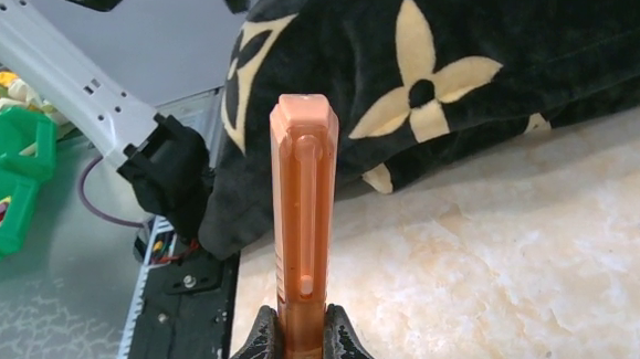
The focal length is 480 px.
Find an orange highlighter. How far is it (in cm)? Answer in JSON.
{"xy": [303, 120], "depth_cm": 9.5}
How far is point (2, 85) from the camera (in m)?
0.842
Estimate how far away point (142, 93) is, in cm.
79.9
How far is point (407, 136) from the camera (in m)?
0.465
